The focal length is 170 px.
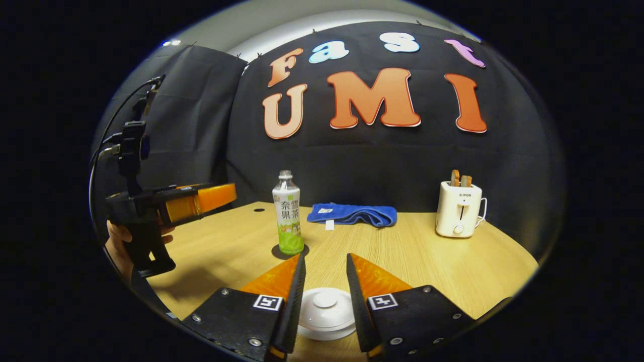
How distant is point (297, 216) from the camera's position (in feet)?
1.146

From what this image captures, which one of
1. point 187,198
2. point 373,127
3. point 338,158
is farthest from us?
point 338,158

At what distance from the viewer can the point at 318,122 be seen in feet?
2.288

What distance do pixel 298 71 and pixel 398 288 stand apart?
3.513ft

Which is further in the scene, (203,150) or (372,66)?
(203,150)

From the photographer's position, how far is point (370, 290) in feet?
0.246

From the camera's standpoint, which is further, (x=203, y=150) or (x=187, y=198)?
(x=203, y=150)

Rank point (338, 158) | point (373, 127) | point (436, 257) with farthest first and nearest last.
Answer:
point (338, 158) → point (373, 127) → point (436, 257)

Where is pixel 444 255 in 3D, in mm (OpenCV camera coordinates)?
(289, 191, 269)

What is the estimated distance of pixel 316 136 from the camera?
27.96 inches

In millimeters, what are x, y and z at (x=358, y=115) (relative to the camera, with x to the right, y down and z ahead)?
(148, -331, 610)

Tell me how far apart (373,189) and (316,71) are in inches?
29.93

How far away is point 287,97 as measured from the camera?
0.765m

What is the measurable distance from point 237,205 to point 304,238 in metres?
0.834

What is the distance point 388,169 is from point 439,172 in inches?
8.47

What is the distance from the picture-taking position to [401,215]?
0.596 metres

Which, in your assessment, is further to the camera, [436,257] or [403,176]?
[403,176]

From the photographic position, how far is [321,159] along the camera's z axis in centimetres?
71.6

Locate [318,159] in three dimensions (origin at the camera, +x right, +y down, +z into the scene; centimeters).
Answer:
(-2.2, -13.1, 72.6)

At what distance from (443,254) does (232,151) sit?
1.299 metres

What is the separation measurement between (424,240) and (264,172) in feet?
2.811

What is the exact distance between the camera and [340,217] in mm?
575

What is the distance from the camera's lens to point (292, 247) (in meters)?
0.355
